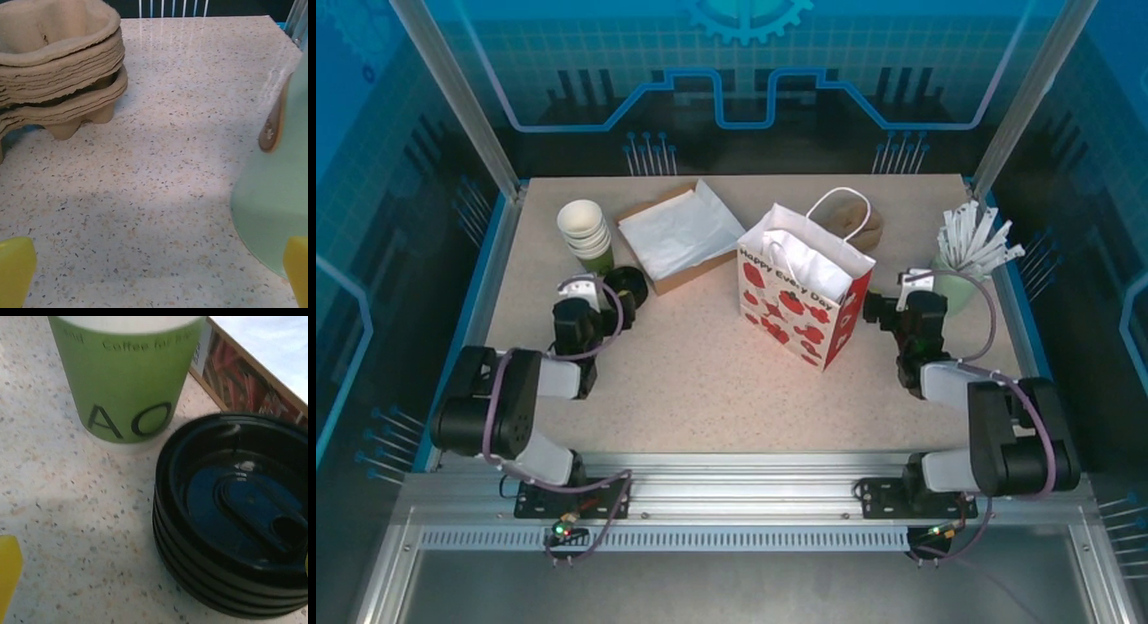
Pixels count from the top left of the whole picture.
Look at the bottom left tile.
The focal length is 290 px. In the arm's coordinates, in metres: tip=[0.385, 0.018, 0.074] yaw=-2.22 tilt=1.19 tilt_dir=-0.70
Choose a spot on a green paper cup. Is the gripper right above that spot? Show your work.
Green paper cup: at (125, 379)
Going straight down, the gripper lands at: (148, 600)
Error right in the picture ≈ -0.018 m
Error up in the picture ≈ 0.077 m
Picture right, in the arm's axes = (cos(yaw), sin(yaw)) = (cos(-2.22), sin(-2.22)) = (-0.605, -0.797)
Picture up, in the arm's axes = (-sin(yaw), cos(yaw)) = (0.797, -0.605)
Move = error right × picture right + error up × picture up = -0.018 × (-0.605, -0.797) + 0.077 × (0.797, -0.605) = (0.072, -0.032) m
Goal = tip + move = (0.385, 0.018) + (0.072, -0.032) = (0.457, -0.014) m
Distance to move = √(0.072² + (-0.032)²) = 0.079 m
Lined up (within 0.02 m)? 0.079 ≥ 0.02, so no
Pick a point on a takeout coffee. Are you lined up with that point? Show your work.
Takeout coffee: at (263, 506)
Going straight down, the gripper lands at: (148, 600)
Error right in the picture ≈ 0.050 m
Error up in the picture ≈ 0.032 m
Picture right, in the arm's axes = (cos(yaw), sin(yaw)) = (cos(-2.22), sin(-2.22)) = (-0.605, -0.797)
Picture up, in the arm's axes = (-sin(yaw), cos(yaw)) = (0.797, -0.605)
Move = error right × picture right + error up × picture up = 0.050 × (-0.605, -0.797) + 0.032 × (0.797, -0.605) = (-0.005, -0.059) m
Goal = tip + move = (0.385, 0.018) + (-0.005, -0.059) = (0.380, -0.041) m
Distance to move = √((-0.005)² + (-0.059)²) = 0.059 m
Lined up (within 0.02 m)? 0.059 ≥ 0.02, so no
